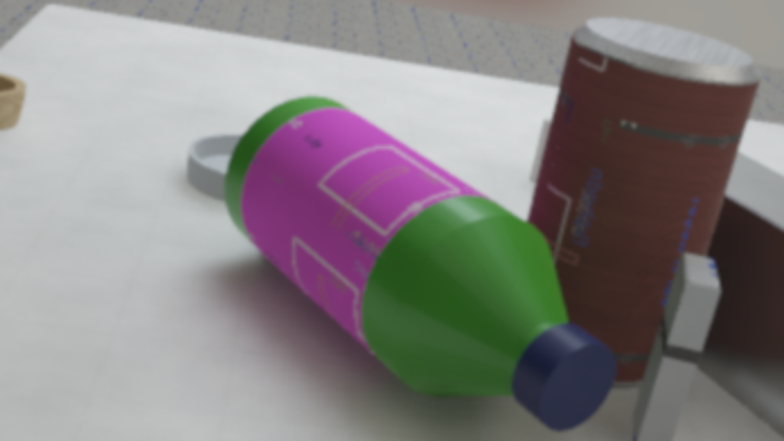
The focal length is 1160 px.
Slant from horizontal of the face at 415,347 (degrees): 79 deg
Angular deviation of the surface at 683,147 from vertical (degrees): 0 deg
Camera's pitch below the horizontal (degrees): 21 deg
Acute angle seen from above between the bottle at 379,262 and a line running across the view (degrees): 56 deg
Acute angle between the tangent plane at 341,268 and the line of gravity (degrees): 4 deg
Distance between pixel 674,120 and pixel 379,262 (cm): 11 cm
